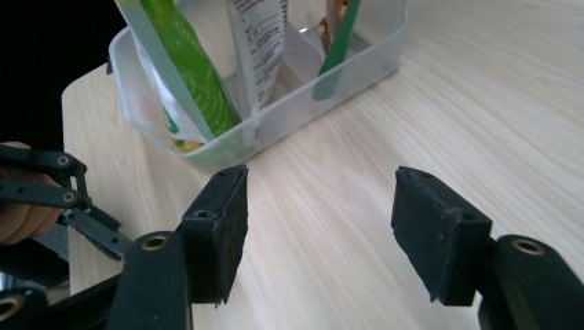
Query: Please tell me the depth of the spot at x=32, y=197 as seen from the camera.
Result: approx. 16.1cm
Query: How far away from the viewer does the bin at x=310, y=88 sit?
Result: approx. 23.6cm
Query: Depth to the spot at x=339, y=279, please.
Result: approx. 20.2cm
